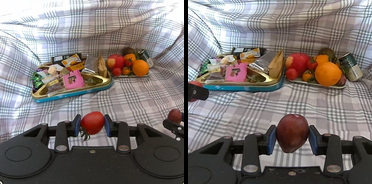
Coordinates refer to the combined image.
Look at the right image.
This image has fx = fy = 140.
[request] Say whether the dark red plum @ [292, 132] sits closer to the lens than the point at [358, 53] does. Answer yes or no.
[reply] Yes
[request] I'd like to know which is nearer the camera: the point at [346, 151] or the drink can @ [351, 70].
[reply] point at [346, 151]
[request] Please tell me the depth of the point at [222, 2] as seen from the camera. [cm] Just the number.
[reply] 44
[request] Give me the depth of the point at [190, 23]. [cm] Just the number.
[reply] 46
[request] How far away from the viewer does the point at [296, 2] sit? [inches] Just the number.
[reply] 16
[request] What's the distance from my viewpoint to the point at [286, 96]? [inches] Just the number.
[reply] 15
